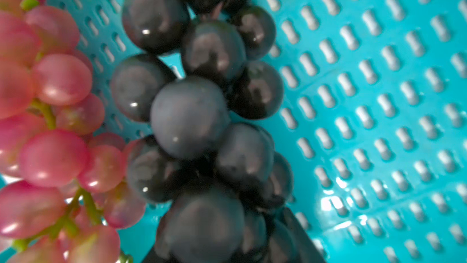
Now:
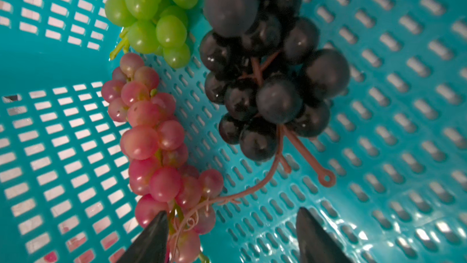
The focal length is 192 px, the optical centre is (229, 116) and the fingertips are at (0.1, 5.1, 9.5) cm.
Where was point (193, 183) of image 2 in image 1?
[114, 156]
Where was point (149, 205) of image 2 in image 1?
[21, 197]
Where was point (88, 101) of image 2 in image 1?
out of view
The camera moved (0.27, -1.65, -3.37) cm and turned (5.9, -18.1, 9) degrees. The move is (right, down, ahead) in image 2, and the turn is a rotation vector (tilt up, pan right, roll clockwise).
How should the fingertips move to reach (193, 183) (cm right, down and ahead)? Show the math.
In image 1: (114, 156)
Lens distortion: small, but non-square pixels can throw off triangulation
Estimated depth ≈ 12.5 cm
Right of the camera ≈ -2.4 cm
Down from the camera ≈ 4.0 cm
Offset = (right, down, depth) − fingertips = (-2.4, 4.0, 12.5) − (0.1, 5.1, 9.5) = (-2.5, -1.1, 3.0) cm
Is that point where the fingertips would close? no
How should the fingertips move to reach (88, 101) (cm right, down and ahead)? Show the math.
In image 1: out of view, so can't triangulate
Estimated depth ≈ 16.9 cm
Right of the camera = (x − centre x) × depth / focal length = (88 − 229) × 16.9 / 192 = -12.4 cm
Down from the camera = (y − centre y) × depth / focal length = (101 − 116) × 16.9 / 192 = -1.3 cm
Offset = (right, down, depth) − fingertips = (-12.4, -1.3, 16.9) − (0.1, 5.1, 9.5) = (-12.5, -6.4, 7.4) cm
Is that point where the fingertips would close? no
